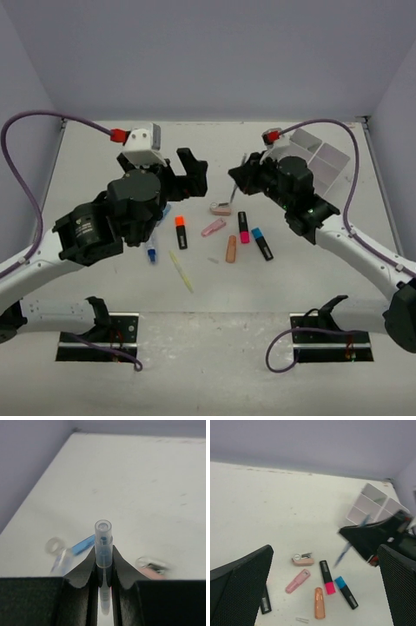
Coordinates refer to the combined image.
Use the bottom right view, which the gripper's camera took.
1. Looking at the image, how far left or right of the fingertips is the blue-capped highlighter seen at 345,592?
Laterally, the blue-capped highlighter seen at 345,592 lies away from the gripper tips by 50 mm right.
2. The pink-capped highlighter seen at 326,577: how far in front of the fingers, along the direction the hand points?
The along-axis distance from the fingertips to the pink-capped highlighter seen at 326,577 works out to 168 mm.
3. Could you work out how far sideways the hand has to go to line up with the pink eraser seen at 297,581?
The left/right gap between the gripper fingers and the pink eraser seen at 297,581 measures 93 mm left.
4. What's the remaining forward stroke to the blue-capped highlighter seen at 345,592?
The forward offset of the blue-capped highlighter seen at 345,592 from the gripper's fingertips along the gripper's pointing direction is 134 mm.
5. How far in front of the tool tip does the pink eraser seen at 297,581 sit along the gripper's axis, ignoring sideways offset?
Counting only the direction the gripper points, the pink eraser seen at 297,581 is ahead of the jaw tips by 144 mm.
